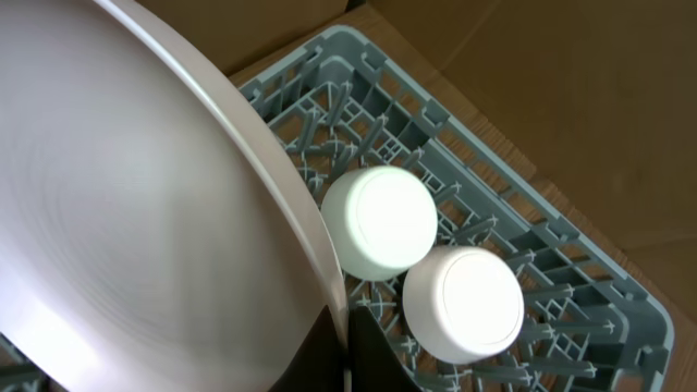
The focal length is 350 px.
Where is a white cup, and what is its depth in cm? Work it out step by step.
Location: (378, 207)
Edge pixels: (363, 169), (400, 271)
Apparent span = √((400 - 363)² + (271 - 169)²) = 109 px
True span ≈ 10.0 cm
Distance = focal length × true span / apparent span = 350 × 10.0 / 109 = 32.1 cm
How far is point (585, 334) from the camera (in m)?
0.43
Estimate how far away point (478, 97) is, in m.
0.52
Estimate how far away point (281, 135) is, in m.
0.43
